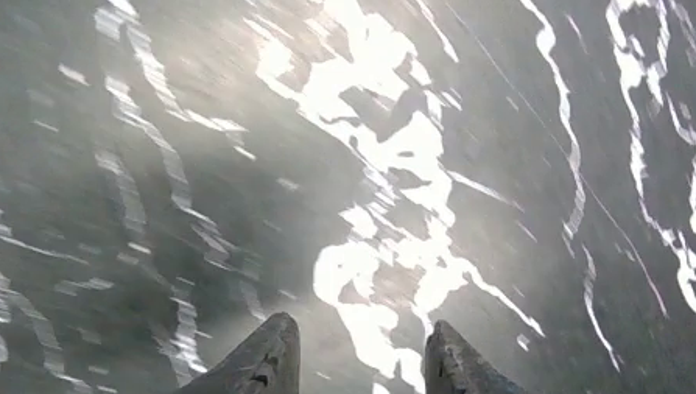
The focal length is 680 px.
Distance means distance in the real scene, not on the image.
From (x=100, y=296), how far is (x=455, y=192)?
0.129 meters

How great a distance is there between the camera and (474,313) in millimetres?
253

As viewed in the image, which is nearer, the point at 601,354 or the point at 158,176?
the point at 158,176

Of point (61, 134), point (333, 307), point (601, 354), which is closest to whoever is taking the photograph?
point (61, 134)

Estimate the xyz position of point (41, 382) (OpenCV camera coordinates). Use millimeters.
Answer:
(-104, 63, 226)

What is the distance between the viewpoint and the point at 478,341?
0.832 ft

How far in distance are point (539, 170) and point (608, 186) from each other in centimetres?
3.0

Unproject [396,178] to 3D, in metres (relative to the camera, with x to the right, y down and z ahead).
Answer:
(0.018, -0.006, 0.243)

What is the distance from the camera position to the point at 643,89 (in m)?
0.257

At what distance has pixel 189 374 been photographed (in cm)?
23.5

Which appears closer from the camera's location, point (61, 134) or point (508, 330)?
point (61, 134)

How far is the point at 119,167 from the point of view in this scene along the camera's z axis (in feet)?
0.738

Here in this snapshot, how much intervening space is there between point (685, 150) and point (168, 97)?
7.72 inches

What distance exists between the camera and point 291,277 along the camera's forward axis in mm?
239

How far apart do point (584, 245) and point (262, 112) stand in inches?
5.21

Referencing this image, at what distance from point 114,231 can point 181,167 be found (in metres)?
0.031

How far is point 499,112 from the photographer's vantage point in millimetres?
248

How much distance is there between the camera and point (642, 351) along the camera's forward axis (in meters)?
0.267

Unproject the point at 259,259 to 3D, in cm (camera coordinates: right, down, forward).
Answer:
(-3.1, 2.2, 23.6)

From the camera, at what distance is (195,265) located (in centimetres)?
23.2

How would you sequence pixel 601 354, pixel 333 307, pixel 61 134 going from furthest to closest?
pixel 601 354, pixel 333 307, pixel 61 134

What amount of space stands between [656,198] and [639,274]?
0.102ft

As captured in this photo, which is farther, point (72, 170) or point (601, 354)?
point (601, 354)
